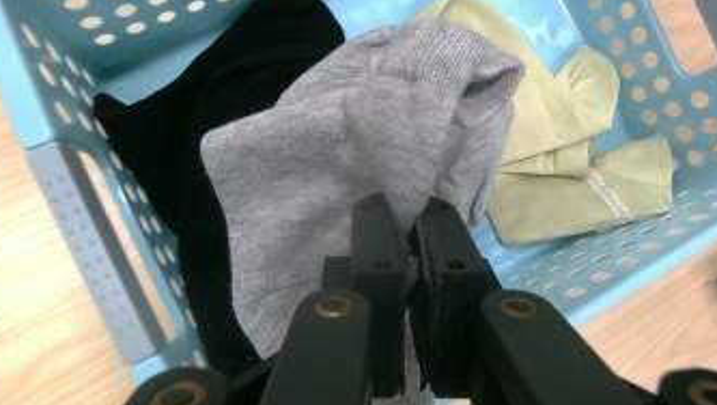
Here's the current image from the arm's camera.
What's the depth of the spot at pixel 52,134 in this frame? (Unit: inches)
6.0 inches
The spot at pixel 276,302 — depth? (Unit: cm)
14.3 centimeters
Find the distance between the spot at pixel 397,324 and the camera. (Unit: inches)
3.1 inches
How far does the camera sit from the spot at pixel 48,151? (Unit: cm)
15.2 centimeters
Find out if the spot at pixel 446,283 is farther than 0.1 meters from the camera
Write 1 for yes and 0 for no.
0
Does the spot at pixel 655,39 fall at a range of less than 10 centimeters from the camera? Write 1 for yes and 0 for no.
0
